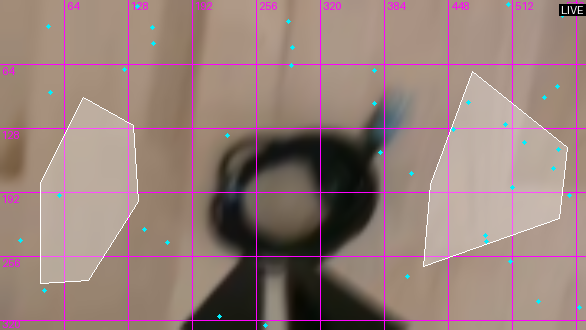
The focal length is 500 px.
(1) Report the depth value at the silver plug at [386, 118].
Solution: 0.277 metres.
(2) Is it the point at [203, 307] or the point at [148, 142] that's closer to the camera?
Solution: The point at [203, 307].
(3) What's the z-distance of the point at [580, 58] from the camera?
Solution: 0.294 metres.
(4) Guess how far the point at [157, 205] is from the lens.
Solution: 0.262 metres.
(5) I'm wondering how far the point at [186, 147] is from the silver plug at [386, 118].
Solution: 0.108 metres.
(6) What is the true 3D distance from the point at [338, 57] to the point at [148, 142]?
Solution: 0.110 metres.
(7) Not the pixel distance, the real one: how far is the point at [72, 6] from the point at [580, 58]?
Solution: 0.271 metres.
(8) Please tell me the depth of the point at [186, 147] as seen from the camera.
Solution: 0.261 metres.
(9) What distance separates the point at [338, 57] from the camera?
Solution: 0.270 metres.
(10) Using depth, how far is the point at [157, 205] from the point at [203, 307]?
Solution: 0.195 metres.
